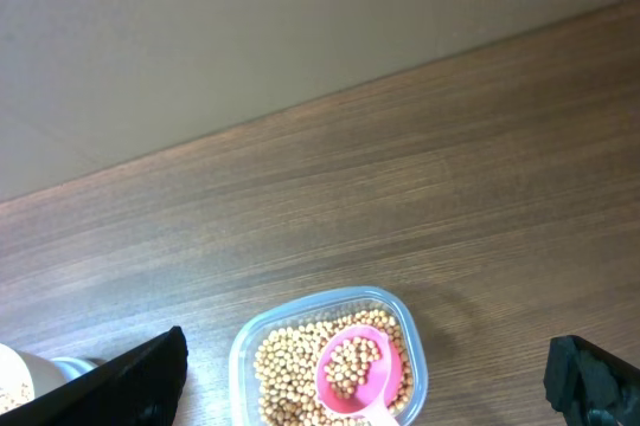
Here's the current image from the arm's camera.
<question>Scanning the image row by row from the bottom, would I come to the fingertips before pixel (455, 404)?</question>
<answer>No.</answer>
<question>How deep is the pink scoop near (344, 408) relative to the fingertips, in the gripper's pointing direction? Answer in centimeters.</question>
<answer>Still 15.0 centimeters.</answer>
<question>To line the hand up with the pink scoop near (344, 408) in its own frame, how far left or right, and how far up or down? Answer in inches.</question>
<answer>Go 1.0 inches to the left and 8.3 inches down.</answer>
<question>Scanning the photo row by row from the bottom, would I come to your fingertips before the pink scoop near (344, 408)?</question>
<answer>No.</answer>
